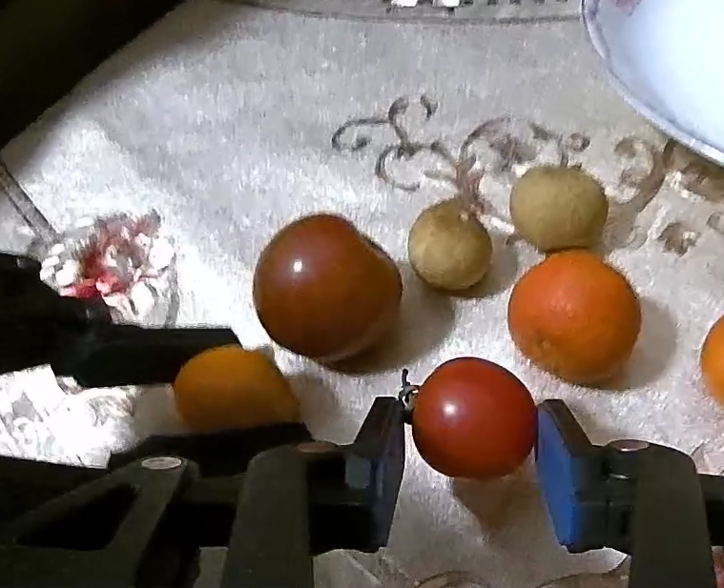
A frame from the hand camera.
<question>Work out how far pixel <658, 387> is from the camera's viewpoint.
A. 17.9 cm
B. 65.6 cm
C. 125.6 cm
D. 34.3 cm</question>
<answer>A. 17.9 cm</answer>
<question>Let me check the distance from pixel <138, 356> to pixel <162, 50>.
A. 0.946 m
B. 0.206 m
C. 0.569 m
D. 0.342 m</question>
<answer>B. 0.206 m</answer>
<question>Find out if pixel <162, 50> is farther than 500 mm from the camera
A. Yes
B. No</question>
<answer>B. No</answer>
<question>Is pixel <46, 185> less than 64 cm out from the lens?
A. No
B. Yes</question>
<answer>B. Yes</answer>
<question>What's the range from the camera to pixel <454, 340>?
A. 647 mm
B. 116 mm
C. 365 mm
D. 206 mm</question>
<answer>D. 206 mm</answer>
